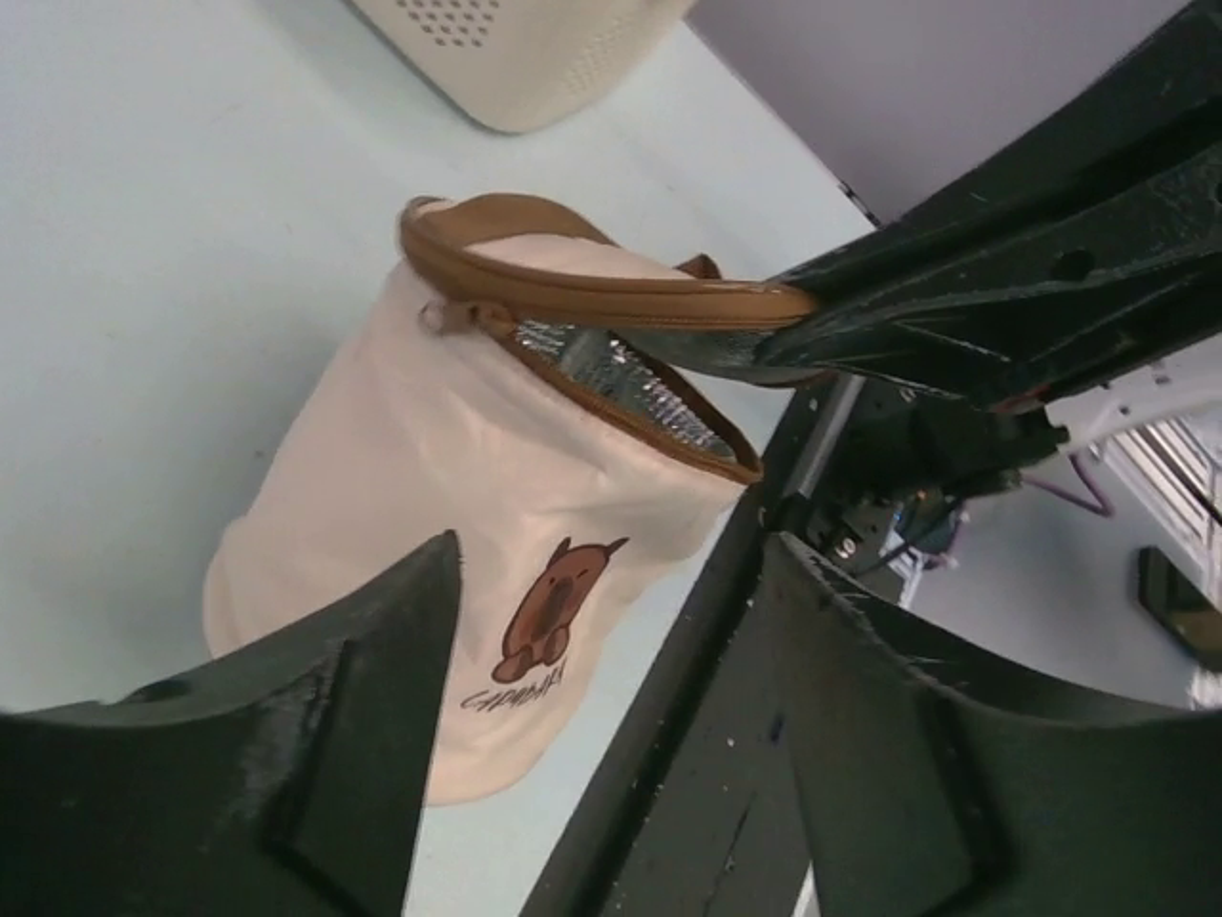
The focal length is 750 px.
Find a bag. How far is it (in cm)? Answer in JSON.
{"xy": [485, 411], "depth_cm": 21.5}
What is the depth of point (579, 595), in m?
0.25
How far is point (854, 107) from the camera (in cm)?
69.1
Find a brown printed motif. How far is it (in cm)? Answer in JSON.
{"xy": [537, 635], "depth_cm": 24.8}
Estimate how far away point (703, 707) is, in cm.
45.8
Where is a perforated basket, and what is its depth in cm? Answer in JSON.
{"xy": [520, 65], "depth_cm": 44.5}
